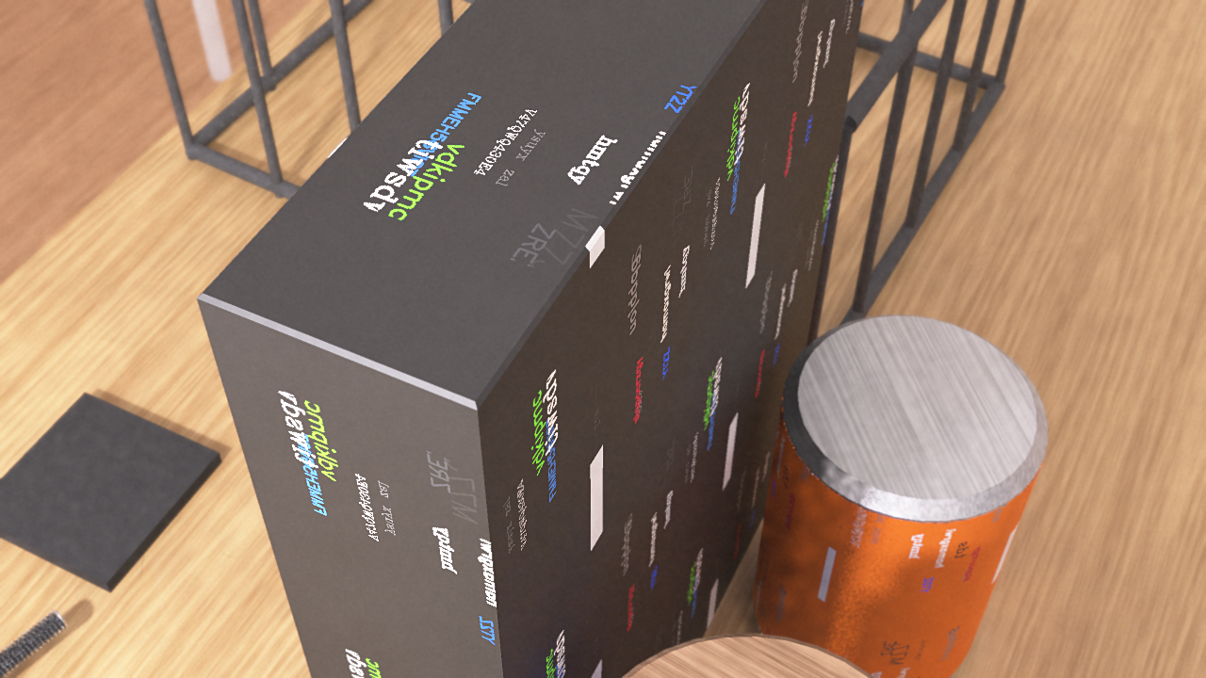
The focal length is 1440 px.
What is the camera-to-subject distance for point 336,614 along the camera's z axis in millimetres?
292

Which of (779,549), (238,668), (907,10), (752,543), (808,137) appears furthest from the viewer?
(907,10)

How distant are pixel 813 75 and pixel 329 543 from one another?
0.529 feet

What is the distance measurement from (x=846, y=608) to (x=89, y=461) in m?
0.274

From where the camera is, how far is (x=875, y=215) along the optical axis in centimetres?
52.5

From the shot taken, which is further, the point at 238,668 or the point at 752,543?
the point at 752,543

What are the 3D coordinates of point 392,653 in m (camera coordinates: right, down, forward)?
(-0.043, 0.064, 0.293)

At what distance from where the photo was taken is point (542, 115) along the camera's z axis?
260 millimetres

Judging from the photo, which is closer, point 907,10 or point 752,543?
point 752,543

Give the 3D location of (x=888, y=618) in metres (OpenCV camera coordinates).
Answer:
(0.083, 0.081, 0.419)

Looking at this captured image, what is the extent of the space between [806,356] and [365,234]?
0.666 ft

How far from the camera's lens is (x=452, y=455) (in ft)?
0.748

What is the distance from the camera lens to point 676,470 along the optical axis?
35.4cm

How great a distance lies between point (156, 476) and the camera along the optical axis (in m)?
0.513

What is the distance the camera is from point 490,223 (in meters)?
0.241

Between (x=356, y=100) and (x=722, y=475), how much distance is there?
228 mm

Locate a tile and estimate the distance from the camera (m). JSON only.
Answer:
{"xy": [100, 490], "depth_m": 0.509}

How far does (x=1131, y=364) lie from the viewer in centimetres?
55.7
